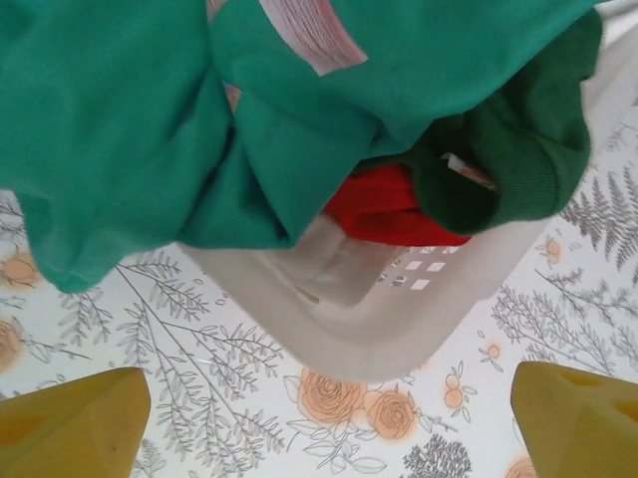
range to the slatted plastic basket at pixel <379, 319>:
140 millimeters.
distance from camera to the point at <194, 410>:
203 millimeters.
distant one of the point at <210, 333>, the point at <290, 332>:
The point at <210, 333>.
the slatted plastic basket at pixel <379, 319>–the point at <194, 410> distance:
124 millimeters.
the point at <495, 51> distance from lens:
108 millimeters.
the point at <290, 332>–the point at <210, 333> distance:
107 millimeters.
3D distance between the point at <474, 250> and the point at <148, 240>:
113 millimeters.
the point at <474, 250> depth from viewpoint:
147 millimeters.
